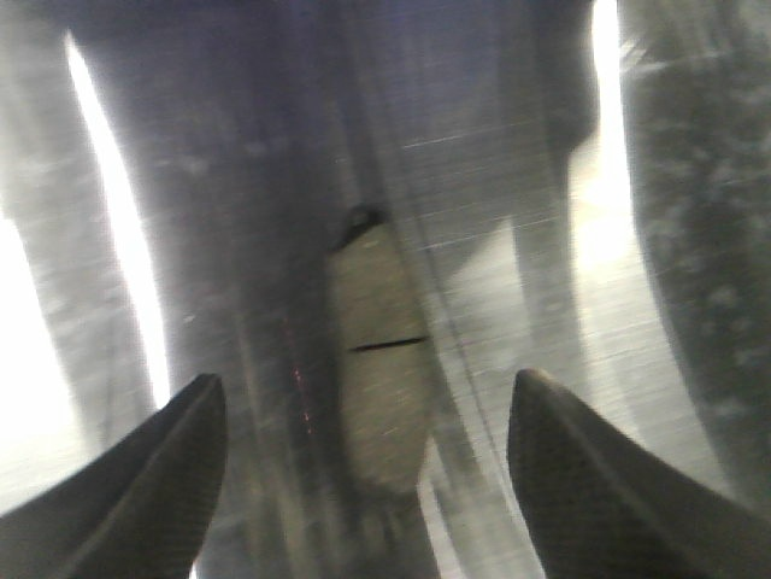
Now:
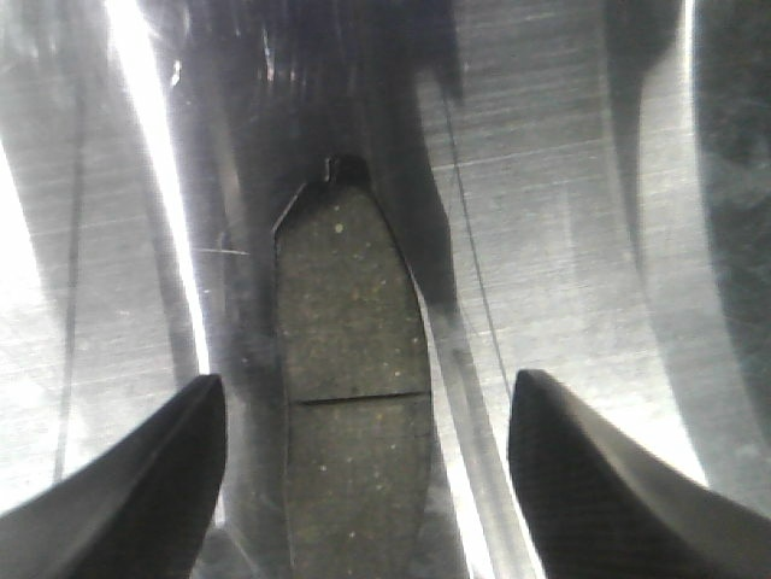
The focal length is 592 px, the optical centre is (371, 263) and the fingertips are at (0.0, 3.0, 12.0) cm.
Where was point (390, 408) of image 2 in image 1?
[407, 348]
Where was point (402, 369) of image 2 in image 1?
[413, 323]
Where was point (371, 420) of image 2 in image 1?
[395, 356]
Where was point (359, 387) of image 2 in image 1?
[386, 336]
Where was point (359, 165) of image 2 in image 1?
[377, 213]
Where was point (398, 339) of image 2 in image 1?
[409, 305]
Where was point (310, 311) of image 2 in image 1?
[354, 294]
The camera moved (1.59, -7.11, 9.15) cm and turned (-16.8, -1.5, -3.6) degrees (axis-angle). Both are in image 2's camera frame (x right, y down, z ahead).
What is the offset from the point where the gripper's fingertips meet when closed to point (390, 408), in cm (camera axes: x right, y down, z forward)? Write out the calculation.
In image 1: (407, 348)
Lens distortion: small
Corrected for the turn = (407, 348) rotated by (16.8, 1.5, 3.6) degrees = (423, 176)
Disparity in y = 176 - 408 = -232 px
Pixels from centre = 176 - 263 = -87 px
Depth = (focal length * move down - pixels from centre * move ahead) / disparity = (592 * (-7.11) - (-87) * 9.15) / (-232) = (-4209.12 - (-796.05)) / (-232) = -3413.07 / (-232) = 14.7 cm
Right of the camera = (x - centre x) * depth / focal length = (390 - 371) * 14.7 / 592 = 0.5 cm
Down from the camera = (y - centre y) * depth / focal length = (408 - 263) * 14.7 / 592 = 3.6 cm
From the fingertips = (right, down, depth) - fingertips = (0.5, 3.6, 14.7) - (0.0, 3.0, 12.0) = (0.5, 0.6, 2.7) cm
Would closing now pinch that exact spot? no
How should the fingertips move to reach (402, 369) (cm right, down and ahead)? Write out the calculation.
In image 1: (413, 323)
Lens distortion: small
Corrected for the turn = (413, 323) rotated by (16.8, 1.5, 3.6) degrees = (431, 151)
Disparity in y = 151 - 369 = -218 px
Pixels from centre = 151 - 263 = -112 px
Depth = (focal length * move down - pixels from centre * move ahead) / disparity = (592 * (-7.11) - (-112) * 9.15) / (-218) = (-4209.12 - (-1024.8)) / (-218) = -3184.32 / (-218) = 14.6 cm
Right of the camera = (x - centre x) * depth / focal length = (402 - 371) * 14.6 / 592 = 0.8 cm
Down from the camera = (y - centre y) * depth / focal length = (369 - 263) * 14.6 / 592 = 2.6 cm
From the fingertips = (right, down, depth) - fingertips = (0.8, 2.6, 14.6) - (0.0, 3.0, 12.0) = (0.8, -0.4, 2.6) cm
Would closing now pinch that exact spot? no
